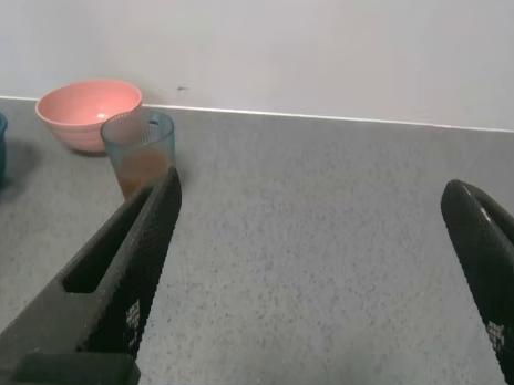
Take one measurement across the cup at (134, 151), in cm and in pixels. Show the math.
Actual span ~ 7.7 cm
Edge pixels: (111, 160), (174, 136)
Span in the image = sqrt((174 - 111)**2 + (160 - 136)**2) = 67 px
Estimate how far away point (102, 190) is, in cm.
49.9
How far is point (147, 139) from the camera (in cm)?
47.9
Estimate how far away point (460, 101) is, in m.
0.684
